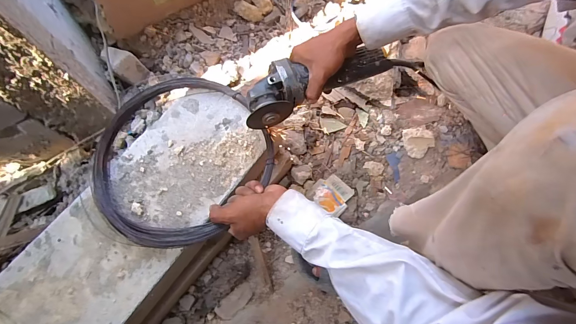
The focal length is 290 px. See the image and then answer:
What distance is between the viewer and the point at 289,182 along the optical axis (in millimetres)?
621

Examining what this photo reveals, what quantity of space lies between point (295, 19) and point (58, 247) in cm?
68.0

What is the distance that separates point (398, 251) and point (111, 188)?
0.45m

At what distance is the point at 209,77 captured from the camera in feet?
2.22

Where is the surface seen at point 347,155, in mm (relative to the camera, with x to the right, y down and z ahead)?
(134, -15, 667)

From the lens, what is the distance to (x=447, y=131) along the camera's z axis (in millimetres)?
708

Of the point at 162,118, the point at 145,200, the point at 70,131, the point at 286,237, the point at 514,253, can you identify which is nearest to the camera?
the point at 514,253

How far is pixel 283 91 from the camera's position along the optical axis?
47.2 cm

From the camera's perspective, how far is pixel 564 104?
178mm

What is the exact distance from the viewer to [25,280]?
17.02 inches

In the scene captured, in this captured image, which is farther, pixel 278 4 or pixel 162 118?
pixel 278 4

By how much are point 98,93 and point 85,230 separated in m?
0.31

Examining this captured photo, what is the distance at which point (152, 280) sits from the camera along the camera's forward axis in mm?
436

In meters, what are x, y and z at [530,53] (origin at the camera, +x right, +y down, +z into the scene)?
(0.362, -0.162, 0.439)

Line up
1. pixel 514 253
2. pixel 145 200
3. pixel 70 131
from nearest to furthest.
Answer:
pixel 514 253
pixel 145 200
pixel 70 131

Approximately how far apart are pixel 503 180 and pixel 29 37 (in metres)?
0.61

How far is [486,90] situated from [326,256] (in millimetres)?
369

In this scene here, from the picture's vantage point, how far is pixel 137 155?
506 millimetres

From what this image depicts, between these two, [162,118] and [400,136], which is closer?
[162,118]

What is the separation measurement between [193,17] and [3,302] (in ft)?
2.26

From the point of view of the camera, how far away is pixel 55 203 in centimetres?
64.2

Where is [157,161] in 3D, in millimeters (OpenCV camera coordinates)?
(-223, 0, 504)
